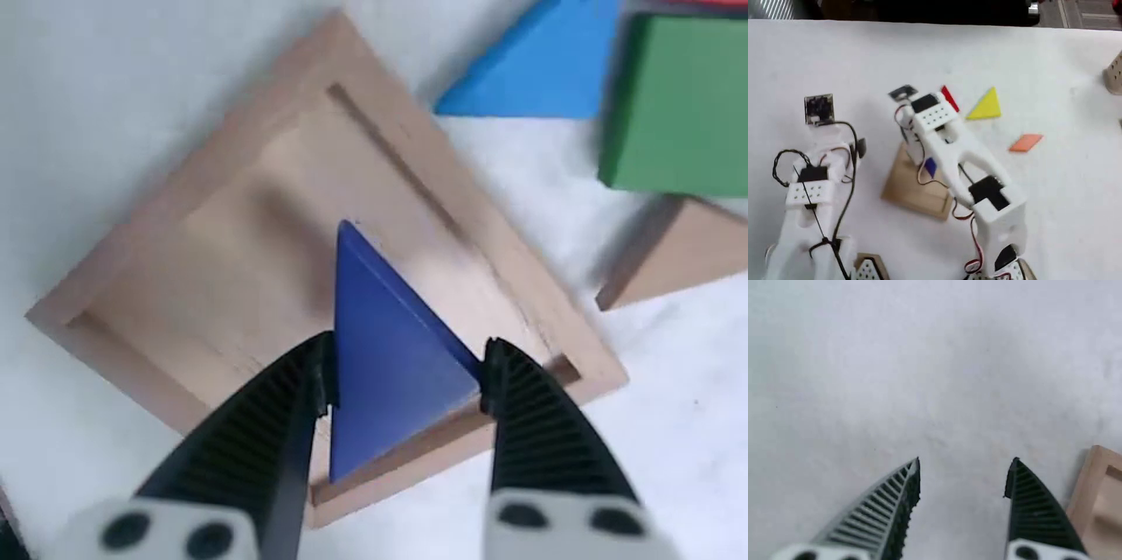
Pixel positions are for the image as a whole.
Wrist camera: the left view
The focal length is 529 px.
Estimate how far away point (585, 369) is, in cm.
15.1
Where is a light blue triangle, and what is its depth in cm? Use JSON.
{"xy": [544, 65], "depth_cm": 11.1}
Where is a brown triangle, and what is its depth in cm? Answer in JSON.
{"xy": [678, 258], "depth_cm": 13.3}
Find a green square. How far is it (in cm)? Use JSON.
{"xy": [683, 105], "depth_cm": 11.4}
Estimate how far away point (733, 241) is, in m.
0.130
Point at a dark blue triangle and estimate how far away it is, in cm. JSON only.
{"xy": [377, 327], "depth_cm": 11.7}
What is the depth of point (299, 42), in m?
0.117
